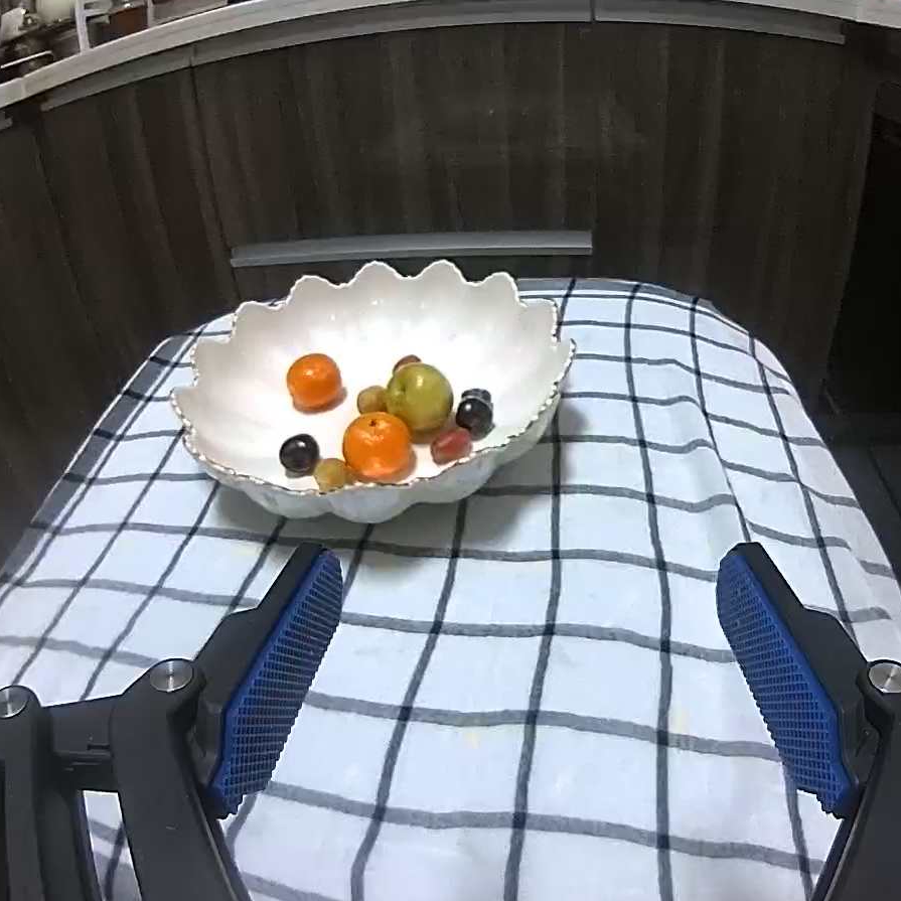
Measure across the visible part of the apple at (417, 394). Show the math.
Physical size ≈ 5.2 cm
Endpoints: (395, 370), (446, 424)
Size in the image = √((446 - 395)² + (424 - 370)²) = 74 px
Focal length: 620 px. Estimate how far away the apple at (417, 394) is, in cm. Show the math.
Depth = focal length · physical size / size in the image = 620 · 5.2 / 74 = 43.6 cm
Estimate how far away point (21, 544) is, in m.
0.332
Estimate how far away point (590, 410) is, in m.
0.465
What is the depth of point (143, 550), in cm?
34.6
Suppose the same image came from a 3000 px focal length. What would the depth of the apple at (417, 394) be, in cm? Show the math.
Depth = focal length · physical size / size in the image = 3000 · 5.2 / 74 = 210.8 cm
